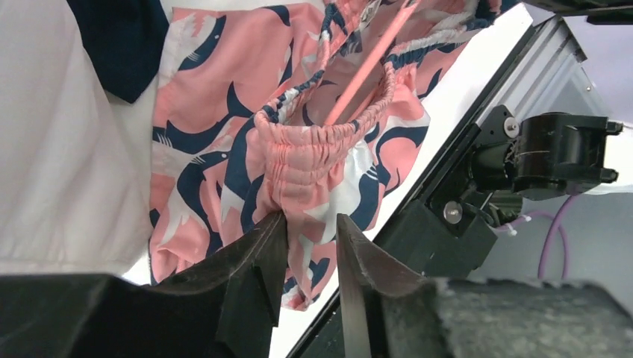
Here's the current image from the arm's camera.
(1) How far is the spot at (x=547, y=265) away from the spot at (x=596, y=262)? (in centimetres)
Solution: 12.4 centimetres
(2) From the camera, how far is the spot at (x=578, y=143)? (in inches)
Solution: 12.1 inches
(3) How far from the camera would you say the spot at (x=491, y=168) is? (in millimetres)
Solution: 398 millimetres
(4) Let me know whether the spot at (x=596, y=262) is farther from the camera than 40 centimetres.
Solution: Yes
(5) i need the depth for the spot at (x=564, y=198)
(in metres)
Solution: 0.516 metres
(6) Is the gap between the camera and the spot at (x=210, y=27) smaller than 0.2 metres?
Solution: No
